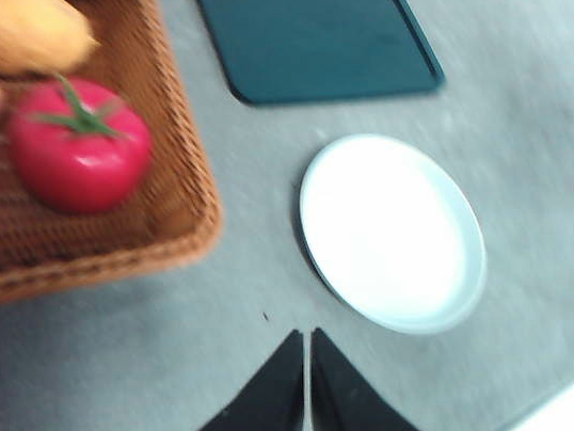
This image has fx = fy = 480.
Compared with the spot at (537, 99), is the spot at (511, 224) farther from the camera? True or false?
false

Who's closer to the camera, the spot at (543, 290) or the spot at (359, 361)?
spot at (359, 361)

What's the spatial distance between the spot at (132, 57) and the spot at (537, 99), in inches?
20.3

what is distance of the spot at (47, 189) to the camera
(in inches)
11.5

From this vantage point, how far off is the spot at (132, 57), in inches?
14.5

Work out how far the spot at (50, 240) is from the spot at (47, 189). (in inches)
1.7

